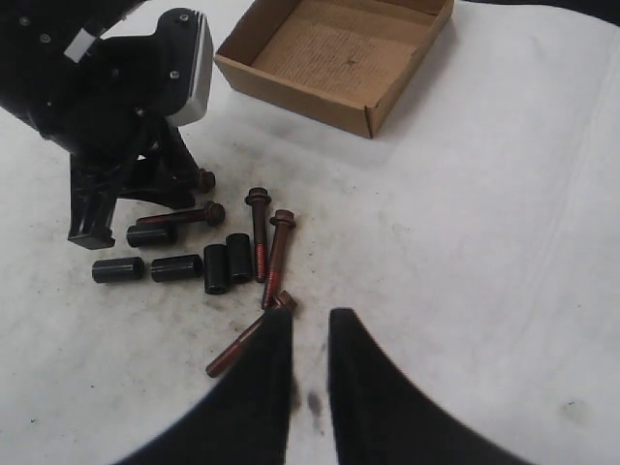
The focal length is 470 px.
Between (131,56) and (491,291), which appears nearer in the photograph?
(131,56)

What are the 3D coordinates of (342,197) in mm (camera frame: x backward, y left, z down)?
(-365, -25, -10)

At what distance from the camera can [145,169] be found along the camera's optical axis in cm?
32.5

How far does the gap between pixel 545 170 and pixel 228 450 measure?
337 mm

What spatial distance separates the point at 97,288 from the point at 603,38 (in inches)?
17.57

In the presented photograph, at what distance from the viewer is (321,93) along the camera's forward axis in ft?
1.202

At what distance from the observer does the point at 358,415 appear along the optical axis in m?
0.074

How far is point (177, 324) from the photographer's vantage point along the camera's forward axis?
1.125 feet

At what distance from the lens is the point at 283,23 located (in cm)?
46.7

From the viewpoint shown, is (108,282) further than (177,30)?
Yes

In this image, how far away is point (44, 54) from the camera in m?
0.231

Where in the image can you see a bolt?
(226, 358)

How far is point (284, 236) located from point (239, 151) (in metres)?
0.100

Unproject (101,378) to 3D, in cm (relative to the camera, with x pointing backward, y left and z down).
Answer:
(-33.5, 14.7, 11.7)

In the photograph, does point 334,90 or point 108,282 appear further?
point 334,90

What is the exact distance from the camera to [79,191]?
28.3 cm

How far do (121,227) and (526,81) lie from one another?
0.347 m

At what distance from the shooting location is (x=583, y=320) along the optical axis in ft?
0.951

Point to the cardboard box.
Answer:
(334, 58)
